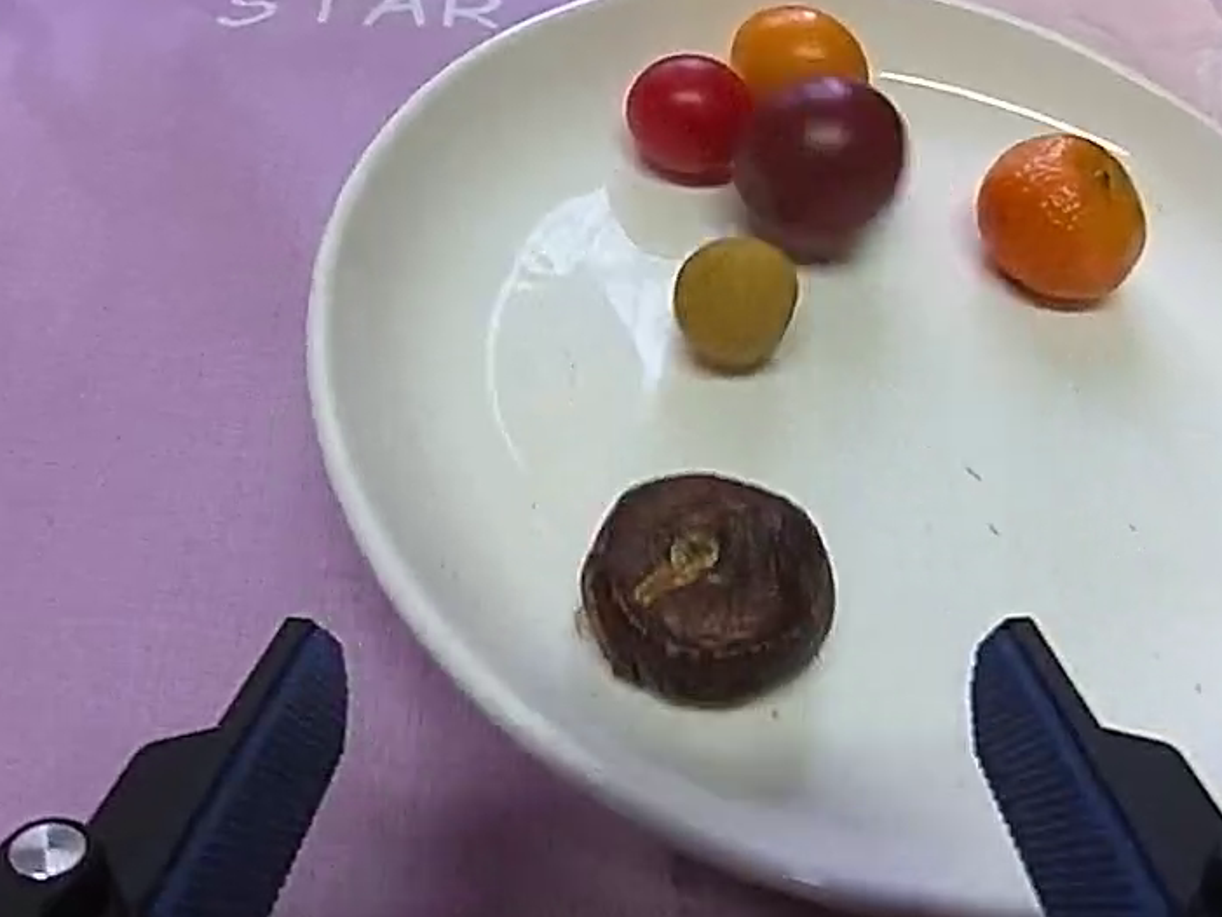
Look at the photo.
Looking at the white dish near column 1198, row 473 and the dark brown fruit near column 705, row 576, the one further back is the white dish.
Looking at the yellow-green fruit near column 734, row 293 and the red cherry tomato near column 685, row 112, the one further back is the red cherry tomato.
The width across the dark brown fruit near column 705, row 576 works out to 4 cm.
